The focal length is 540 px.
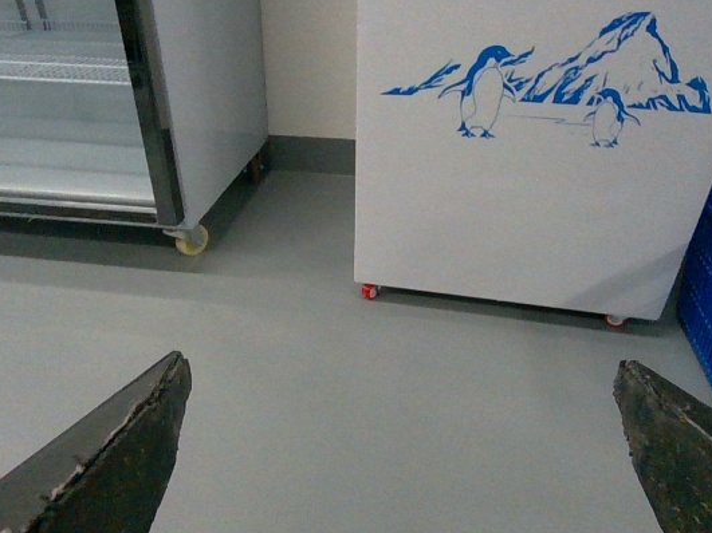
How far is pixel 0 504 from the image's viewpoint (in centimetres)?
6.3

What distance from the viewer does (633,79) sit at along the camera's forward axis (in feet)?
2.171

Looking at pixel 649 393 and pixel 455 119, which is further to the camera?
pixel 455 119

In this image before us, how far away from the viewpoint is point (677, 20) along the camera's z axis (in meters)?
0.621

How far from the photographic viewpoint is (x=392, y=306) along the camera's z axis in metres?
0.959

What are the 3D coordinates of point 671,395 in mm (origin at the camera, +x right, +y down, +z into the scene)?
(51, 21, 86)

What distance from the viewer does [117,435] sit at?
75 mm

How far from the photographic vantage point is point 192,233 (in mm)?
1015

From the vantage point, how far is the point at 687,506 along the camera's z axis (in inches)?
3.20

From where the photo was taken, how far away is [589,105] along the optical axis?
2.261ft

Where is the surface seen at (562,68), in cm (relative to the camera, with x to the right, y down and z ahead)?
(26.1, -25.0, 67.3)

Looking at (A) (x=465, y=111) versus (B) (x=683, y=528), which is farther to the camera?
(A) (x=465, y=111)

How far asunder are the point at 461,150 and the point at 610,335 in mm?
426

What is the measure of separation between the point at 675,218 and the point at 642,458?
773 mm

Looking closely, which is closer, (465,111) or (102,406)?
(102,406)

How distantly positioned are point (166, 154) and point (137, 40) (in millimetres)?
168

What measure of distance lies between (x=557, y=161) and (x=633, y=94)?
0.401 feet

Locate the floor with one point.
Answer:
(327,390)
